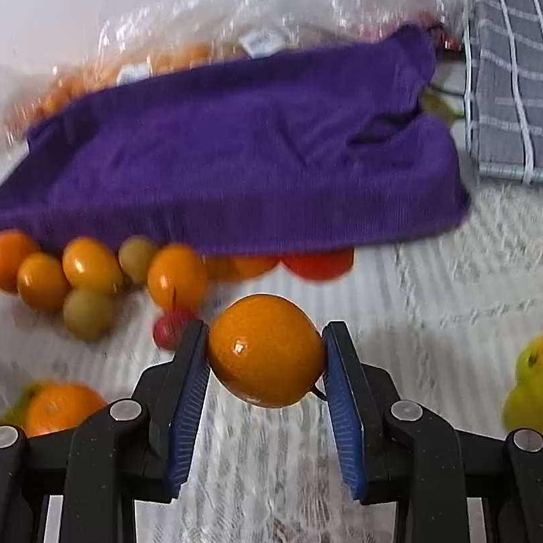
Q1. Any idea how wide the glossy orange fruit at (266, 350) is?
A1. 3.2 centimeters

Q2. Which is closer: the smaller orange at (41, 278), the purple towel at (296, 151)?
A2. the smaller orange

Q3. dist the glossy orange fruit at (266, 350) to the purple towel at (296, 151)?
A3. 19.6 centimeters

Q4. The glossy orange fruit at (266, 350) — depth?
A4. 10.2 centimeters

